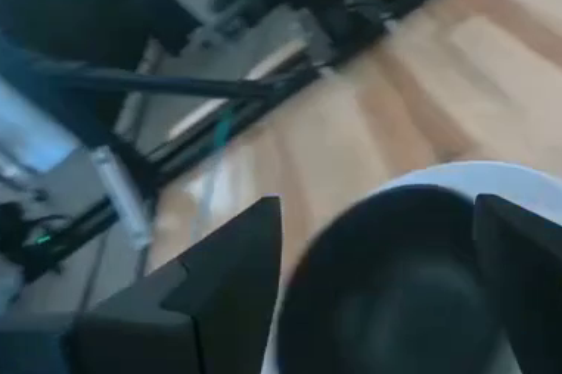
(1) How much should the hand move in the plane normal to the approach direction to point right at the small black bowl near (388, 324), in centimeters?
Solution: 2.6 centimetres right, 17.6 centimetres down
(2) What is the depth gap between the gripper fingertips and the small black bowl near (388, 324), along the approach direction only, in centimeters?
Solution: 15.7 centimetres
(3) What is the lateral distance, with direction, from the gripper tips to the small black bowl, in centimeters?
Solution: 2.6 centimetres right
